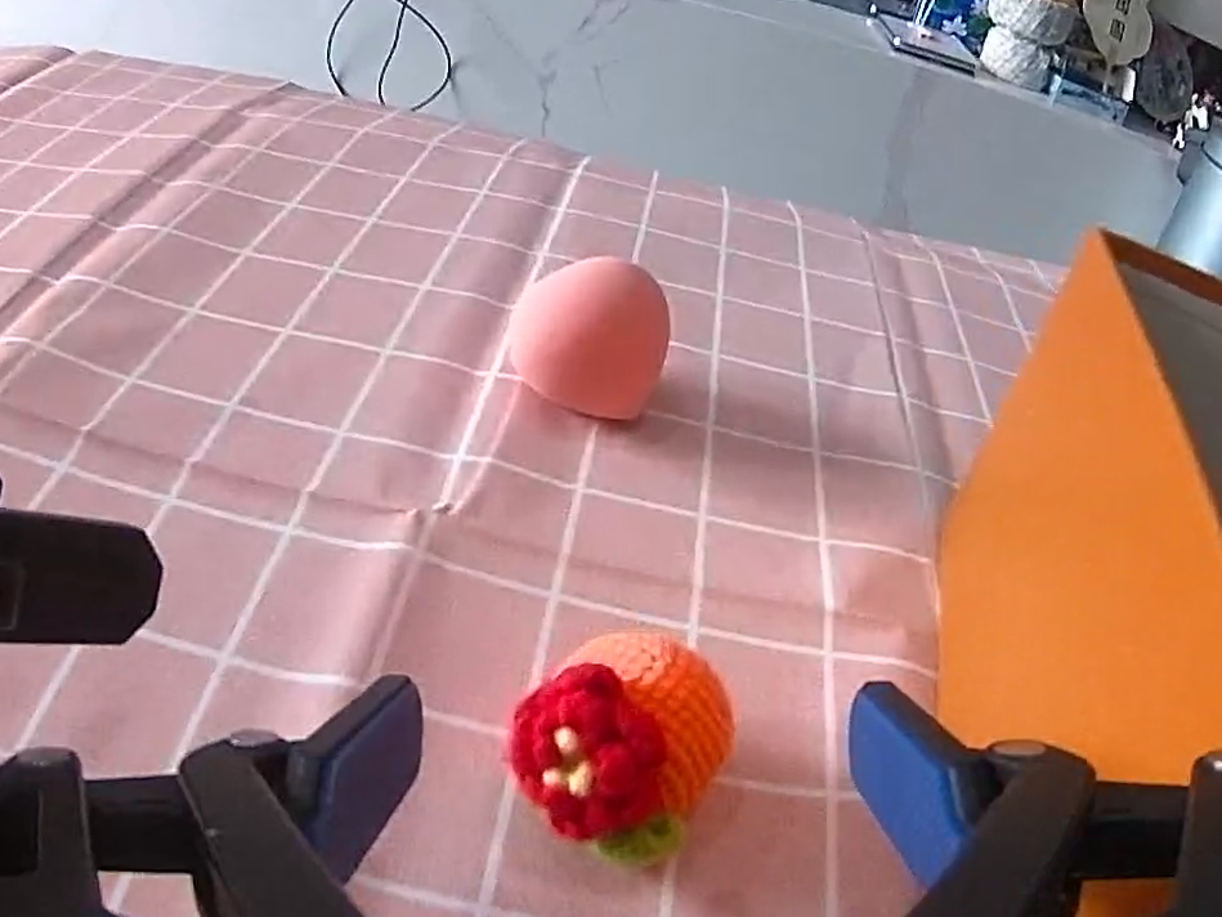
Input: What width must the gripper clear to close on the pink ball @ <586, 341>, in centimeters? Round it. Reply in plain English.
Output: Side to side, the width of the pink ball @ <586, 341> is about 5 centimeters.
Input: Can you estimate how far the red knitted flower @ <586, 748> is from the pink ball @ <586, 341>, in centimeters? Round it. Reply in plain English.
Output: The real-world distance between the pink ball @ <586, 341> and the red knitted flower @ <586, 748> is approximately 15 centimeters.
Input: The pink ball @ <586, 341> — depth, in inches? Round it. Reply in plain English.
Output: Relative to the camera, the pink ball @ <586, 341> sits at a depth of 12 inches.
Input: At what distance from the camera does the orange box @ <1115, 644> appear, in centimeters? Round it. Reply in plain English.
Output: Seen from the camera, the orange box @ <1115, 644> lies at a depth of 17 centimeters.
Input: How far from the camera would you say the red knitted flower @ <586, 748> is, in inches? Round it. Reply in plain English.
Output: The red knitted flower @ <586, 748> is at a depth of 7 inches.
